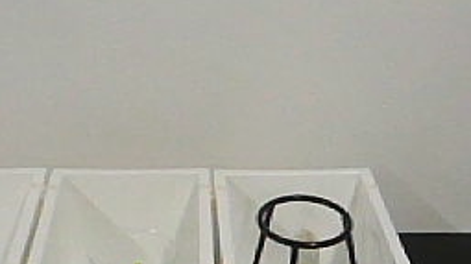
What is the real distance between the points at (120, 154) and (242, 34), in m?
0.180
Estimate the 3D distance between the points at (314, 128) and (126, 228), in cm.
21.8
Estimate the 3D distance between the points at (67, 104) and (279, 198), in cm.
23.5
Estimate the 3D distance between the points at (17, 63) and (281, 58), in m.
0.263
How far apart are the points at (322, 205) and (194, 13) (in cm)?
22.6
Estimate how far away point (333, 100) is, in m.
0.922
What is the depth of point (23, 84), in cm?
91.2
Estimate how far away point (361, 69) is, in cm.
91.1
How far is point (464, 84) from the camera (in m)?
0.920
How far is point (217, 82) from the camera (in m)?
0.917
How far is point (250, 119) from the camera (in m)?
0.935
